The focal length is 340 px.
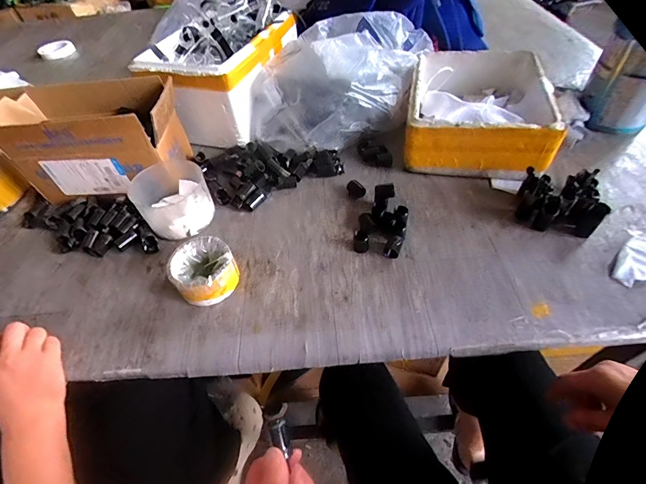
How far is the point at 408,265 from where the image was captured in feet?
1.619

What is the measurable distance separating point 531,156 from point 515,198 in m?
0.067

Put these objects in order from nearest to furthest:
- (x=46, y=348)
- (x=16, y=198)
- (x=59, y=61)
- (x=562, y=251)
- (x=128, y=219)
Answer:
1. (x=46, y=348)
2. (x=562, y=251)
3. (x=128, y=219)
4. (x=16, y=198)
5. (x=59, y=61)

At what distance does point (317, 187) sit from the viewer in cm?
62.0

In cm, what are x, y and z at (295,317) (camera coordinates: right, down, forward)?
(-3.7, 10.1, 45.6)

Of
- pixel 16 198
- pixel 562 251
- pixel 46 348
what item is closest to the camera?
pixel 46 348

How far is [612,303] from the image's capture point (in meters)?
0.429

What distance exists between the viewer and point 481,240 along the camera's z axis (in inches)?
20.26

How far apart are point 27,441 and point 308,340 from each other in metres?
0.325

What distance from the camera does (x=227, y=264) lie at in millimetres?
464

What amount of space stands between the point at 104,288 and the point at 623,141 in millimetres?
912

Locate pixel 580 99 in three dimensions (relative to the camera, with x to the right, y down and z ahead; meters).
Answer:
(0.486, -0.268, 0.645)

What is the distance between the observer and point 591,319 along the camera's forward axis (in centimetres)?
42.0

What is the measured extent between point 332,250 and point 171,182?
310mm

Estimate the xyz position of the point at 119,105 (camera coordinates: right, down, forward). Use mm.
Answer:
(-366, -244, 614)

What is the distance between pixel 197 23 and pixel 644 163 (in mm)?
881

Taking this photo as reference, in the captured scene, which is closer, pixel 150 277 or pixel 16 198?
pixel 150 277

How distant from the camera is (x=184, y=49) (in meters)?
0.721

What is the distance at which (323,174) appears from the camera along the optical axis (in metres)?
0.634

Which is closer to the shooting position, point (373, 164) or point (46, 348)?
point (46, 348)

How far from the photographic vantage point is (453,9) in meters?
0.762

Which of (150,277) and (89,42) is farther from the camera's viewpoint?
(89,42)

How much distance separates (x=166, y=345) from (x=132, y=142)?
320mm
